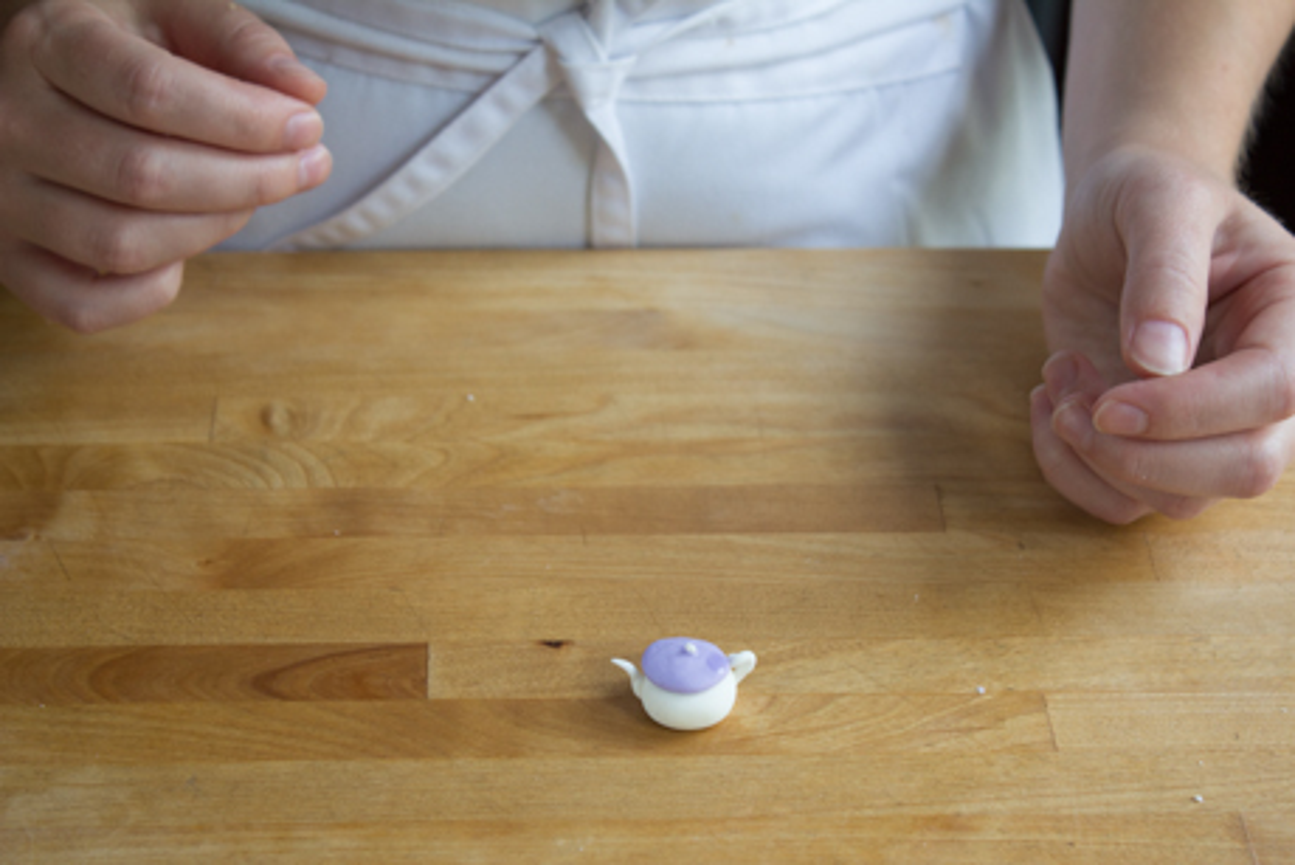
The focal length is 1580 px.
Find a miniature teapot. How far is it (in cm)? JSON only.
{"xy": [688, 683], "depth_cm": 37.0}
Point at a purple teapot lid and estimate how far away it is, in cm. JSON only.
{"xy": [685, 663], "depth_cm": 37.6}
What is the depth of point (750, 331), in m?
0.49
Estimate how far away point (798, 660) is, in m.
0.40
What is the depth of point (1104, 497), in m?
0.43
